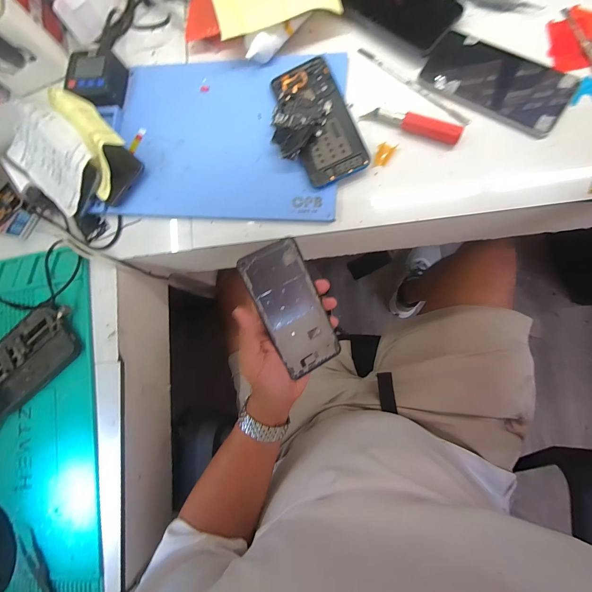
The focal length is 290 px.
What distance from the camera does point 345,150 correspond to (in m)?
0.355

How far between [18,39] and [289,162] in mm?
402

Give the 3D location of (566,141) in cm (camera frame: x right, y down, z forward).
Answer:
(29.8, -17.0, 32.4)

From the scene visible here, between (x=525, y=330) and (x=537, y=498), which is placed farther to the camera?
(x=537, y=498)

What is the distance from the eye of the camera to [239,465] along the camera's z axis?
0.389 meters

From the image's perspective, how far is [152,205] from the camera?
0.398m

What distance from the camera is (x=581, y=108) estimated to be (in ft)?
1.060

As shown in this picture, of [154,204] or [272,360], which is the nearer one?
[272,360]

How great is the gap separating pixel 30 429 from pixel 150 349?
17.8cm

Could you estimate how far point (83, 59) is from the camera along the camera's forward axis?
1.307 ft

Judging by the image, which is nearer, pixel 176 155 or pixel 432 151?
pixel 432 151

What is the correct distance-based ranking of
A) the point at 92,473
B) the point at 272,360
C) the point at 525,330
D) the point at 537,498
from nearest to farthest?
the point at 272,360
the point at 92,473
the point at 525,330
the point at 537,498

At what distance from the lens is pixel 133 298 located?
1.397 feet

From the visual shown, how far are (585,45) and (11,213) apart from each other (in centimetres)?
72.8

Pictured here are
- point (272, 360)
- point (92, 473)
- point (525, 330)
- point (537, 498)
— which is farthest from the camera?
point (537, 498)

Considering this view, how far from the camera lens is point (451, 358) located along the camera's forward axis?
0.501 meters

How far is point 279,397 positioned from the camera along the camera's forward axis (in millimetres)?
345

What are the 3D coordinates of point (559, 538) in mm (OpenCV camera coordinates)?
(219, 201, 244)

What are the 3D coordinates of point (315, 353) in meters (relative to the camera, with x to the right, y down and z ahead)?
(0.024, 0.071, 0.361)

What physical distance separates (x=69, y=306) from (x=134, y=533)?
0.312m

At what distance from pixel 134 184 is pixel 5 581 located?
1.399 ft

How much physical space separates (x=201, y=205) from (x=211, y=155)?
68 millimetres

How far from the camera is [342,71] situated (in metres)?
0.366
